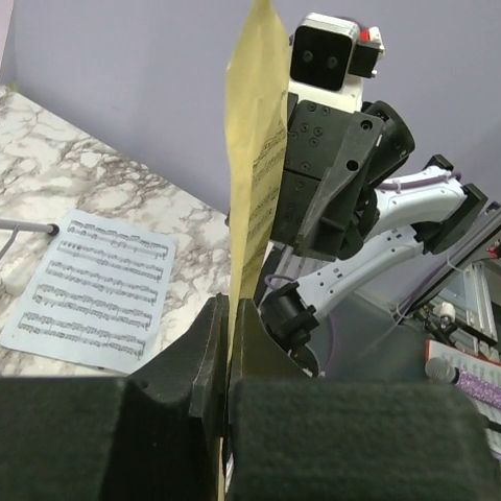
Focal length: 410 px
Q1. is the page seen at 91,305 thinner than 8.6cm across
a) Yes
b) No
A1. b)

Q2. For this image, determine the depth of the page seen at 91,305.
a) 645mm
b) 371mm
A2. a)

